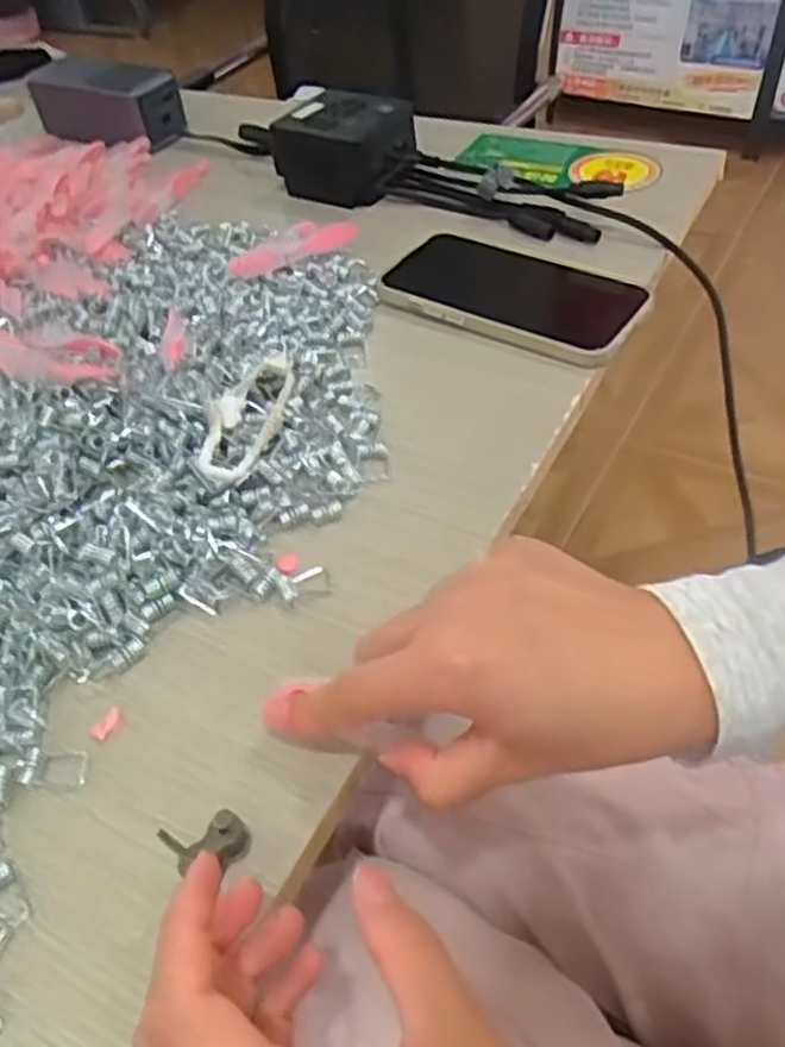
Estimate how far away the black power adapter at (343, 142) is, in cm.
58.8
